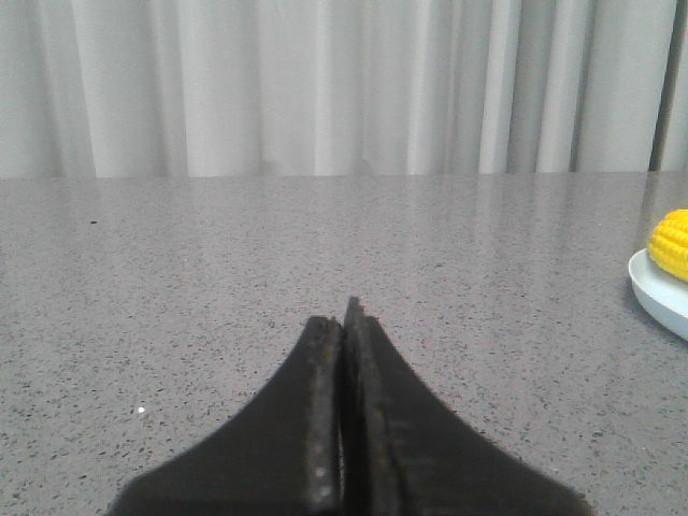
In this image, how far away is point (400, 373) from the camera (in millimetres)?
93

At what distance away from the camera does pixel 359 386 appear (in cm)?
9.3

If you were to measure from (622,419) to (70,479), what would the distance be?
246 mm

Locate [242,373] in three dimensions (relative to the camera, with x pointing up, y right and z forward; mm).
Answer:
(-76, -56, 287)

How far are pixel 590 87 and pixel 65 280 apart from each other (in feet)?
2.312

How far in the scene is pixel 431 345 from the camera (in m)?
0.313

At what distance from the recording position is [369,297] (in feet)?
1.231

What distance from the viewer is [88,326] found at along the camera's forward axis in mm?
340

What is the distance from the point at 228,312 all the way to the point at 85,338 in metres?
0.086

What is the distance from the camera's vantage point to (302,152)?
0.752 m

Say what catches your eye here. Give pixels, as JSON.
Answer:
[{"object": "plate", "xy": [658, 290]}]

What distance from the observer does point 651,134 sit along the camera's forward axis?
0.748m

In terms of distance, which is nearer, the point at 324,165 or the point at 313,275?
the point at 313,275

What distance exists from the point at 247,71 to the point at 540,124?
1.367 feet

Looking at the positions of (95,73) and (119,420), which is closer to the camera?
(119,420)

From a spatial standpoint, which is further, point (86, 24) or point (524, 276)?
point (86, 24)

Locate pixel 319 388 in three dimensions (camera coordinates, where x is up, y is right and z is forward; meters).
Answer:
(-0.025, -0.004, 0.086)

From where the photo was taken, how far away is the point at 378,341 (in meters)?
0.107
